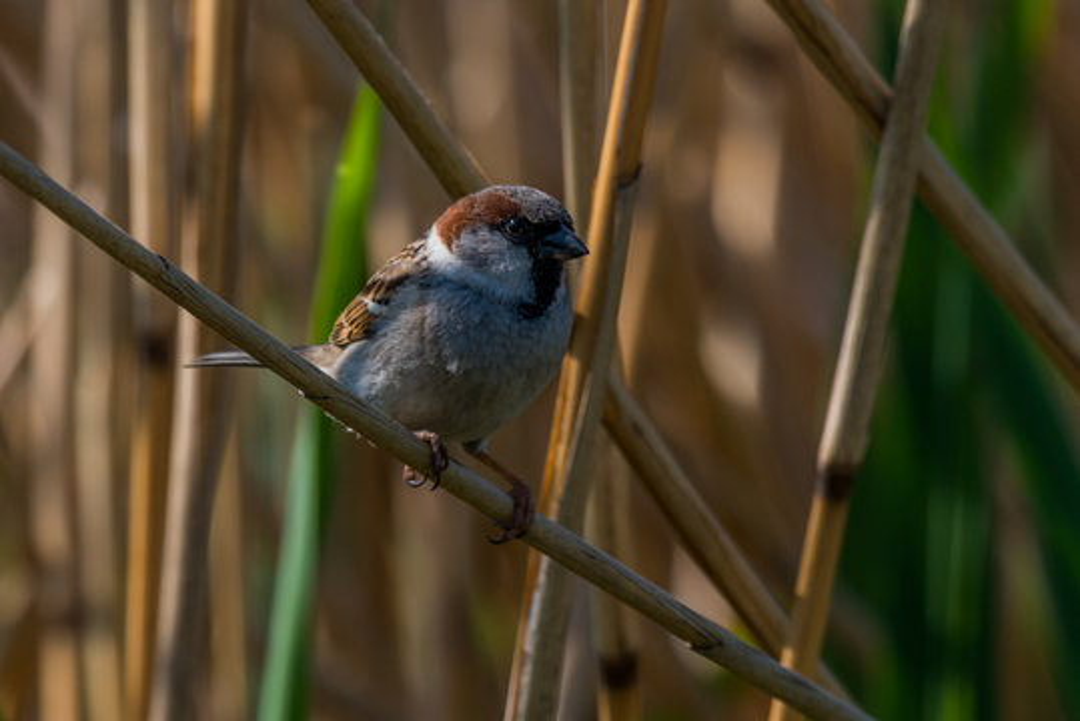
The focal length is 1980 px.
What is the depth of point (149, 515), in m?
0.525
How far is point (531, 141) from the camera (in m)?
0.757
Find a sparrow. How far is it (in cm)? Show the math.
Position in the image: (459, 327)
Edges: (395, 419), (552, 199)
Size in pixels = √((552 - 395)² + (419 - 199)²) = 270 px
Actual size ≈ 7.2 cm
Distance from the camera = focal length × actual size / size in pixels = 1980 × 7.2 / 270 = 52.8 cm
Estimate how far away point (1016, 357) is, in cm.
55.7
